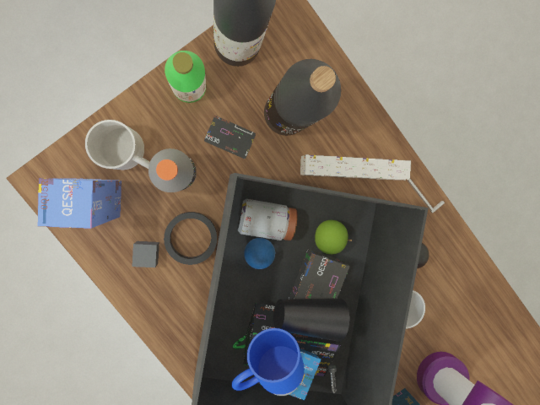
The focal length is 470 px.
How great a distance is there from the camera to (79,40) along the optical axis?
63.34 inches

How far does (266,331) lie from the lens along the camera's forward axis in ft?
2.246

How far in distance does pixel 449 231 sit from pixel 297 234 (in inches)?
12.41

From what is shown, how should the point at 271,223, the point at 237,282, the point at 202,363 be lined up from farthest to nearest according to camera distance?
the point at 237,282, the point at 271,223, the point at 202,363

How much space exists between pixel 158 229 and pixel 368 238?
0.411 metres

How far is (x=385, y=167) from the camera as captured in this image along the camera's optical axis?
0.876 meters

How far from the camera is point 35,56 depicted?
5.230 feet

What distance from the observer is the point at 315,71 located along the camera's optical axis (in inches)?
23.22

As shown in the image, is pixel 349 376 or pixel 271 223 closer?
pixel 271 223

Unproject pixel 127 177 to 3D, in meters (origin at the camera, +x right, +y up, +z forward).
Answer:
(-0.266, 0.047, 0.871)

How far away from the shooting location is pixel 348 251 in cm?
92.5

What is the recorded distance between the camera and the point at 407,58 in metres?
1.749

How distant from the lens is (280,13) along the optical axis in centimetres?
88.9

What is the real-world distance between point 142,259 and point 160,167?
23.8 cm

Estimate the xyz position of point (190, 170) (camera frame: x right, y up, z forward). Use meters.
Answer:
(-0.126, 0.051, 0.734)

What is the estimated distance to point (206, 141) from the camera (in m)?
0.884

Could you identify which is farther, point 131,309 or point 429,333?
point 429,333

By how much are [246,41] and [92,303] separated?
1.260m

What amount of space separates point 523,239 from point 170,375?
145.9cm

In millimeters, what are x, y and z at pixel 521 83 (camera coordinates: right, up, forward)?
(978, 464, 1808)

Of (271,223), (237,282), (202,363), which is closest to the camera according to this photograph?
(202,363)

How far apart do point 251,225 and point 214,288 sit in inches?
7.20
